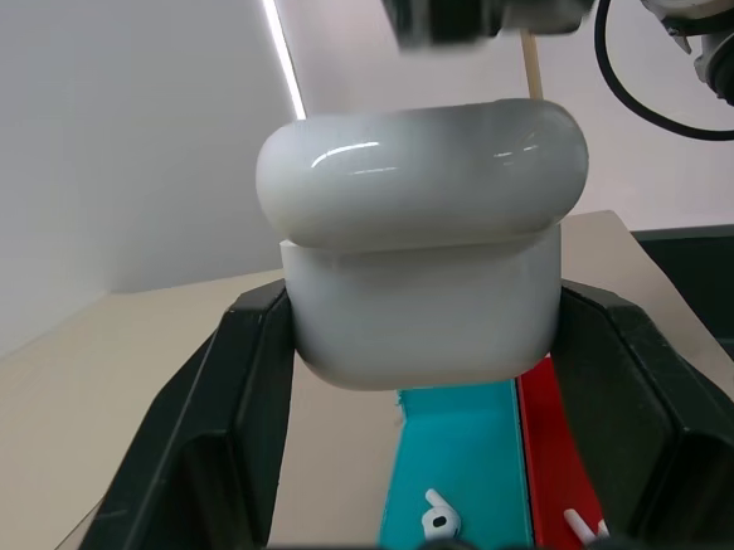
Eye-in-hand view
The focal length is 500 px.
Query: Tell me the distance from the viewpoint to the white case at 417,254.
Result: Close to 8.0 centimetres.
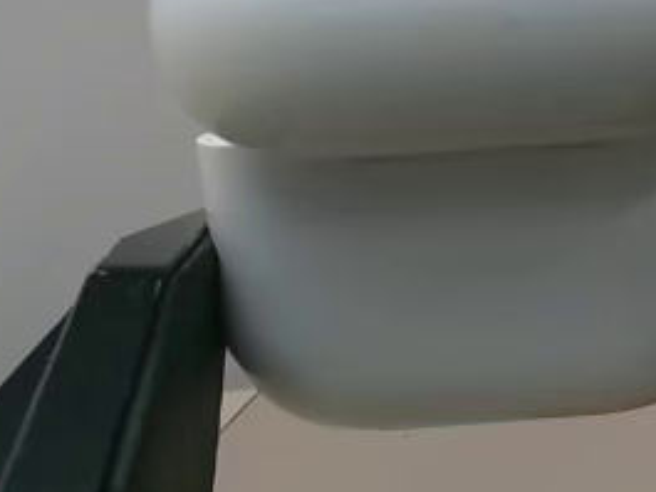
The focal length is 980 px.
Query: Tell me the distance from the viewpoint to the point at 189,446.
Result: Close to 8.1 centimetres.
